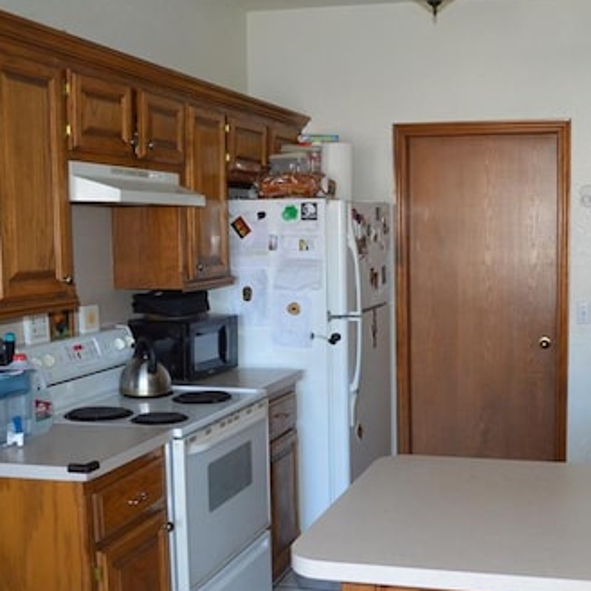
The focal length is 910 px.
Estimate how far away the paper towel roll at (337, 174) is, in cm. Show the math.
Edges: (337, 141), (337, 198)
Real span ≈ 27.8 cm
Span in the image = 198 - 141 = 57 px
Depth = focal length × real span / span in the image = 910 × 27.8 / 57 = 443.8 cm
